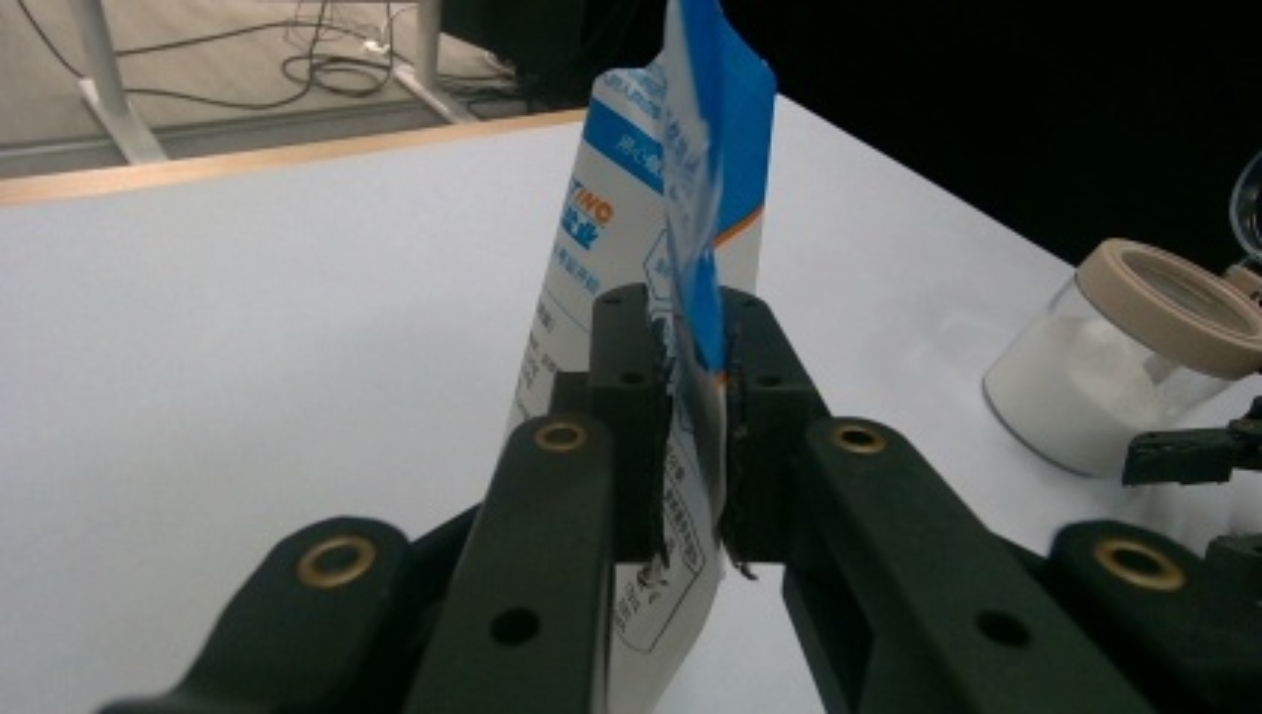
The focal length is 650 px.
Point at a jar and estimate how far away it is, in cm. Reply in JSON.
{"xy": [1141, 340], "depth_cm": 27.8}
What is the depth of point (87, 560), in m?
0.173
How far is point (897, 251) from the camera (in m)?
0.455
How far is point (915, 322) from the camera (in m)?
0.389
